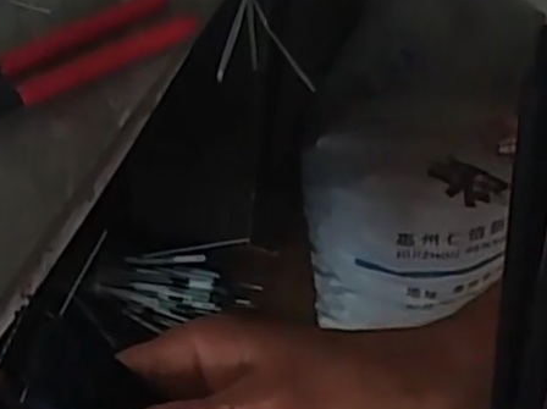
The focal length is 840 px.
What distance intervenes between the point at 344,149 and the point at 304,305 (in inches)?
13.16

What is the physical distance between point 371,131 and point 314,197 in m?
0.19

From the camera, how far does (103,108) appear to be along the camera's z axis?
1.333 feet

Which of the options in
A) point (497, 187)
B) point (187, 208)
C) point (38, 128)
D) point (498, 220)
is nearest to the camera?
point (38, 128)

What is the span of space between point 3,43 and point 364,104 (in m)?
0.68

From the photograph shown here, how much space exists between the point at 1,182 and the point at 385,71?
2.541 feet

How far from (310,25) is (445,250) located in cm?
37.4

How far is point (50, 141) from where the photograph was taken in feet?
1.29

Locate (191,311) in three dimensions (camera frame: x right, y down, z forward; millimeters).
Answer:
(-119, 156, 1214)

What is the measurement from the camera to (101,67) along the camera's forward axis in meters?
0.42

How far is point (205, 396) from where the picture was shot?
10.64 inches

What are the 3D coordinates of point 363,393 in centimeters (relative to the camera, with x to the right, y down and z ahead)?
(2.8, 5.9, 26.2)

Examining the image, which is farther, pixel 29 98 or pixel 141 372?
pixel 29 98

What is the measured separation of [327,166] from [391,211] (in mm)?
95

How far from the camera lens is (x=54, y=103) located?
0.41 m

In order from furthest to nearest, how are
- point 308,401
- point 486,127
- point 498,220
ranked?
1. point 498,220
2. point 486,127
3. point 308,401

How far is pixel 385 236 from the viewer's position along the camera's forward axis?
1.08 metres

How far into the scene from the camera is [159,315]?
121.8 cm

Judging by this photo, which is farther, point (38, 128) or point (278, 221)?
point (278, 221)

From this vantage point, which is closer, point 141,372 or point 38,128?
point 141,372

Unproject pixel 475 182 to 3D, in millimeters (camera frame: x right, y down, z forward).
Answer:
(225, -24, 957)

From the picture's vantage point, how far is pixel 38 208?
368 mm

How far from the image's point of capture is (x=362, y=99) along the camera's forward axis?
1077mm
